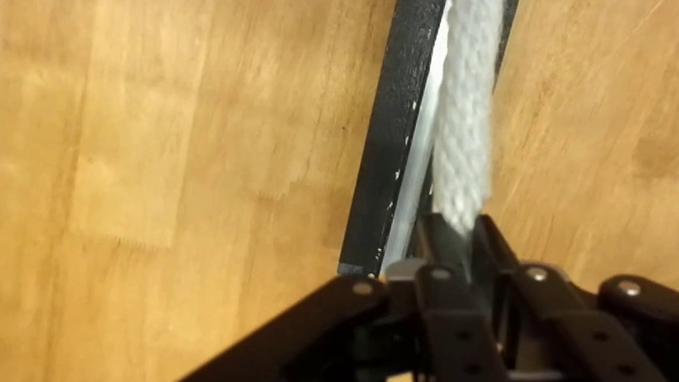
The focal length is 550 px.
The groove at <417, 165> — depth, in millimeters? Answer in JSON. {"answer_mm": 334}
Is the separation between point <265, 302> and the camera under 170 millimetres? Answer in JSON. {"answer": false}
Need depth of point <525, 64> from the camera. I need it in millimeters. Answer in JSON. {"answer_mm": 370}
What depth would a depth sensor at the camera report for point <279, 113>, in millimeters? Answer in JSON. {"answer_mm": 390}
